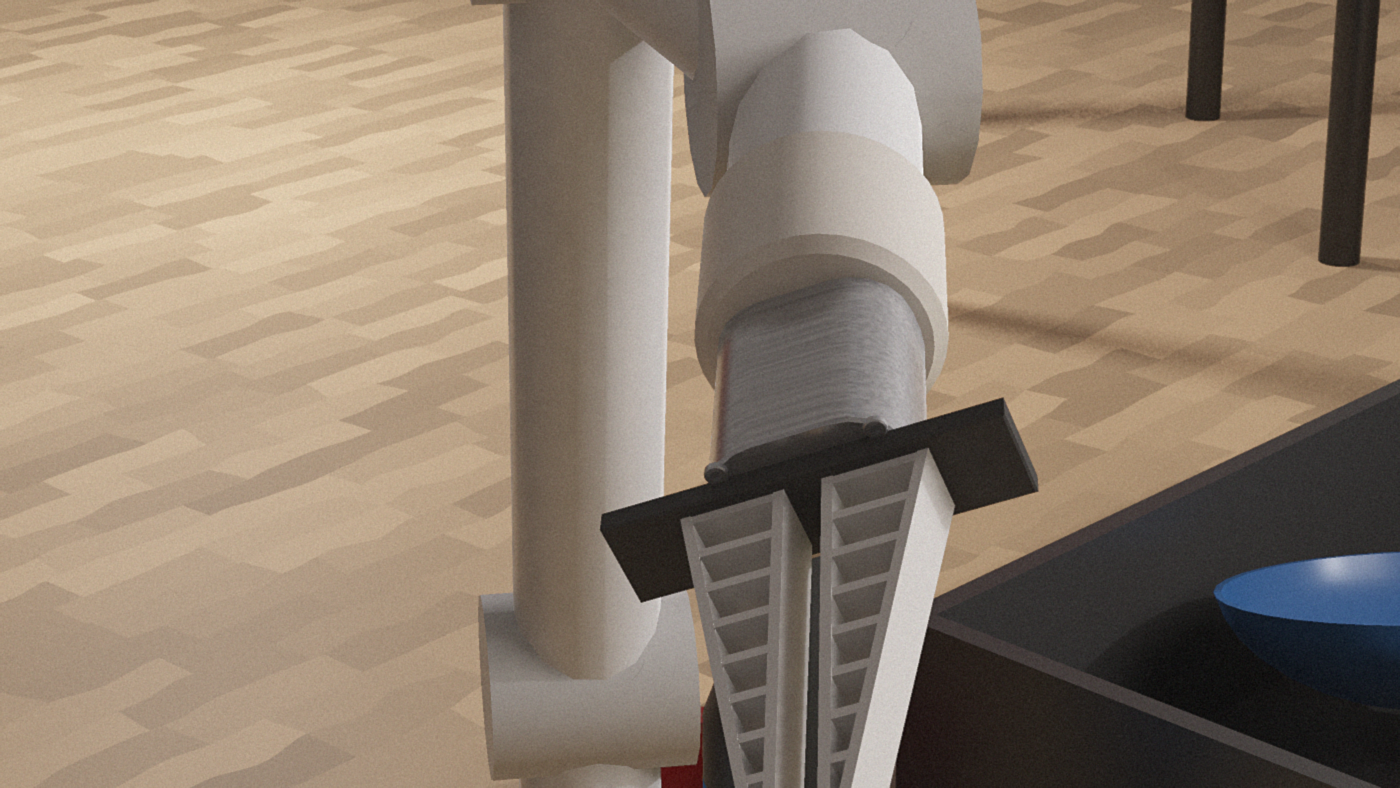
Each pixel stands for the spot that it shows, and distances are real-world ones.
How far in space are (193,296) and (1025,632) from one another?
2.810 feet

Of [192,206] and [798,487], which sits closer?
[798,487]

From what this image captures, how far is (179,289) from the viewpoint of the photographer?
1.794 metres

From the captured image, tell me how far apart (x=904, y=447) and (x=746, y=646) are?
51 millimetres

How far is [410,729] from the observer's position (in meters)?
1.206

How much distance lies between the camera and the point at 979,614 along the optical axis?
1.053 metres

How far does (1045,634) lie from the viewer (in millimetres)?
1090

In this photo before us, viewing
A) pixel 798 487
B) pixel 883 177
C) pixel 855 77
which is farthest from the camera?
pixel 855 77

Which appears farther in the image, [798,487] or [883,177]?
[883,177]

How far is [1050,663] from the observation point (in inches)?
39.07

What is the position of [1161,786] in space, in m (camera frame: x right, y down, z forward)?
(0.164, 0.140, 0.959)

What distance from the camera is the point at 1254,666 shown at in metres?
1.216

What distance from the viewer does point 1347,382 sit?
160.5 cm

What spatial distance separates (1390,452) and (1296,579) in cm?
13.4

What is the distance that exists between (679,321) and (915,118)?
1.083 m

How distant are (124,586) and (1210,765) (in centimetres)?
62.4

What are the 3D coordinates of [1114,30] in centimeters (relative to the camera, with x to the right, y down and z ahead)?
(38.0, -33.3, 246.8)

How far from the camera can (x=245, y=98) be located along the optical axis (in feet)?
7.450

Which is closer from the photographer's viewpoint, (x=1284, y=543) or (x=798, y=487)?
(x=798, y=487)

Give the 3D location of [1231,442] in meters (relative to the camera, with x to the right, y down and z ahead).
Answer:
(0.299, 0.027, 1.517)

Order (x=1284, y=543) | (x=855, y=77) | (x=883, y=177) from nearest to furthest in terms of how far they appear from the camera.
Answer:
1. (x=883, y=177)
2. (x=855, y=77)
3. (x=1284, y=543)

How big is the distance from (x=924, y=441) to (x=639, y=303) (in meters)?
0.244

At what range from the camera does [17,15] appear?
258.0 cm
